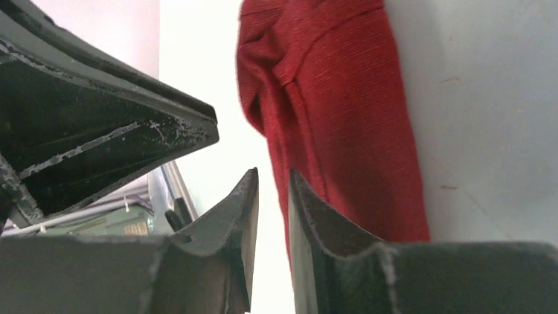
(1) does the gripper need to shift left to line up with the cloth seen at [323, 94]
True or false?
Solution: False.
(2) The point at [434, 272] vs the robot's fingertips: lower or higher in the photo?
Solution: Lower.
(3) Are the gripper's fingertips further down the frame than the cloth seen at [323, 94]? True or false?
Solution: True.
